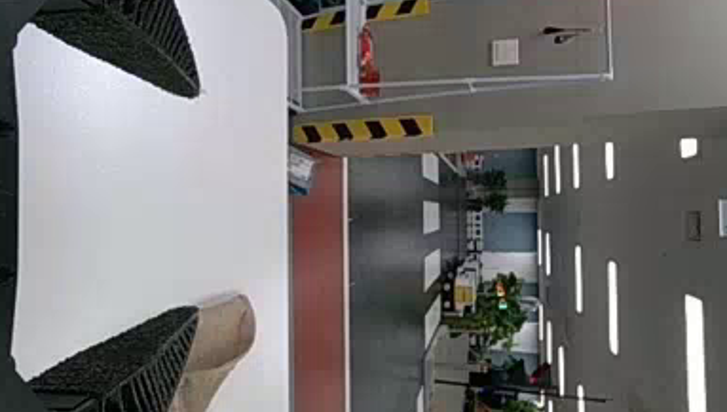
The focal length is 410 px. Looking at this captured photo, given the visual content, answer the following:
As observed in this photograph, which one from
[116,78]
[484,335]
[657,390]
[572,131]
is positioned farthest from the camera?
[484,335]

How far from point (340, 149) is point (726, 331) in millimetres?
3082

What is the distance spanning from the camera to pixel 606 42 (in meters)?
1.856

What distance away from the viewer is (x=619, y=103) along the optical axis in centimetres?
184.6

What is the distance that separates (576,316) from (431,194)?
3.700 m

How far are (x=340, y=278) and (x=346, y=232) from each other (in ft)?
1.181

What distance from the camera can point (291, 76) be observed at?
218.9 centimetres

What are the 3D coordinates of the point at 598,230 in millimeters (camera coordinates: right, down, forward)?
(3709, 387, 6450)

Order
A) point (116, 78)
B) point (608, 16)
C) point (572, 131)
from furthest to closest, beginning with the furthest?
point (572, 131) → point (608, 16) → point (116, 78)

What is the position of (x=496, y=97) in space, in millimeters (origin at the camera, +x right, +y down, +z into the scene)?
(655, -535, 2020)

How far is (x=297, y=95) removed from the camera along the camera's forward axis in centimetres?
224.7

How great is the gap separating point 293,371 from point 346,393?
99.1cm

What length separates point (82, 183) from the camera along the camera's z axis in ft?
1.018

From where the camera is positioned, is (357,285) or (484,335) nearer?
(357,285)

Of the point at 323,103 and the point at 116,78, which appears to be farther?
the point at 323,103

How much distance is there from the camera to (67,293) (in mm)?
298

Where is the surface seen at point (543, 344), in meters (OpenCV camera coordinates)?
(3.768, 2.896, 8.583)

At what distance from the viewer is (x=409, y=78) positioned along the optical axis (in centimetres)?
215.0

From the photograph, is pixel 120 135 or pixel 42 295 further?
pixel 120 135

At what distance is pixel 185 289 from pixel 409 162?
5.332m

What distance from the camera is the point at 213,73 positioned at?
0.455m

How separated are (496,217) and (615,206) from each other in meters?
4.129

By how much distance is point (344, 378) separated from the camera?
310.2 cm
